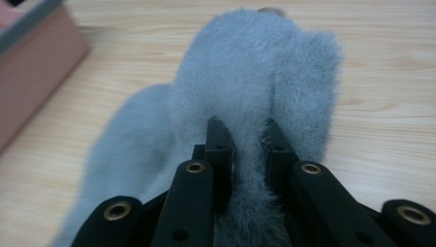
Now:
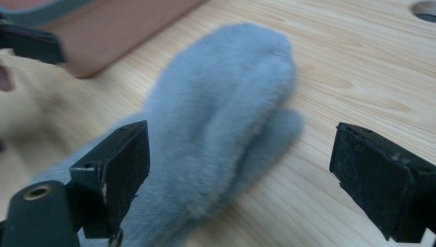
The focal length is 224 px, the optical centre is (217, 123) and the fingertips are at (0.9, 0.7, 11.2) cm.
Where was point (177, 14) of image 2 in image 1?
[60, 79]
